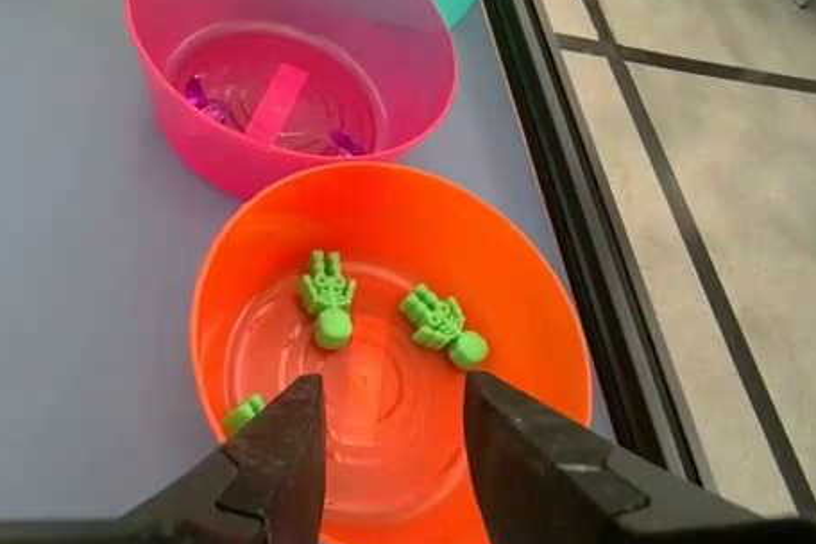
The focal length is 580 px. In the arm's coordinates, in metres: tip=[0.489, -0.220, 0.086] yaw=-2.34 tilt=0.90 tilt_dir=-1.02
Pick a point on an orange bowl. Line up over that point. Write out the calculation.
Orange bowl: pixel (392, 357)
Spot straight below the gripper: (290, 493)
Offset right in the picture: about 0.034 m
Offset up in the picture: about 0.048 m
Picture right, in the arm's axes = (cos(yaw), sin(yaw)) = (cos(-2.34), sin(-2.34)) = (-0.696, -0.718)
Picture up, in the arm's axes = (-sin(yaw), cos(yaw)) = (0.718, -0.696)
Move = offset right * picture right + offset up * picture up = 0.034 * (-0.696, -0.718) + 0.048 * (0.718, -0.696) = (0.011, -0.058) m
Target = tip + move = (0.489, -0.220) + (0.011, -0.058) = (0.500, -0.278) m
Length of the move = sqrt(0.011^2 + (-0.058)^2) = 0.059 m
Lined up before the move (within 0.02 m)? 0.059 >= 0.02, so no
